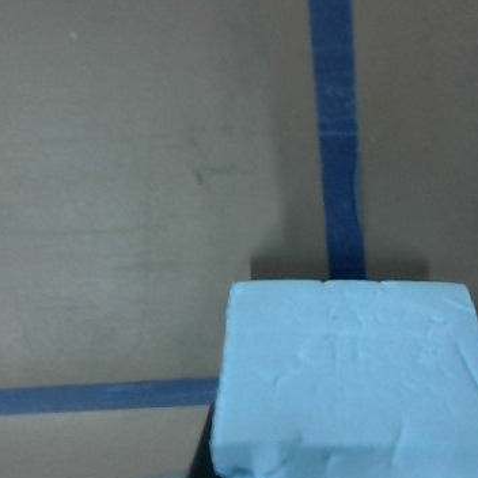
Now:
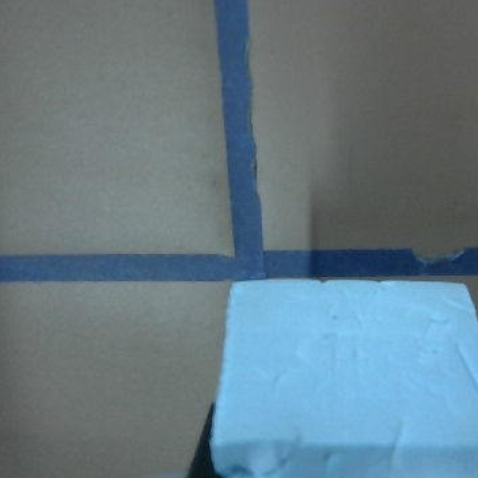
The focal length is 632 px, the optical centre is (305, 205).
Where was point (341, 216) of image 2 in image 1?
out of view
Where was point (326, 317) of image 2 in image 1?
moved
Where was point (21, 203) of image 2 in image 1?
out of view
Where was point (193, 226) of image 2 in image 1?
out of view
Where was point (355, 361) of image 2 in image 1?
moved
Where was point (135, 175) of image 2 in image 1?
out of view
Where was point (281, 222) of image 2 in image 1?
out of view
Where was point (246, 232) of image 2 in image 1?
out of view
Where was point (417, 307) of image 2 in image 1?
moved
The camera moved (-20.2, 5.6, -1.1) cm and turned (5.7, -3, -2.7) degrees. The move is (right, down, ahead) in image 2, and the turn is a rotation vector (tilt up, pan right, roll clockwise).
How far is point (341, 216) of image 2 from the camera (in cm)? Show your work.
Same point in image 1: out of view, so can't triangulate
Depth by eye ~ 20.4 cm
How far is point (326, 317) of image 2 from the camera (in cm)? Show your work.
Same point in image 1: it moved, so can't triangulate
Depth by eye ~ 14.8 cm
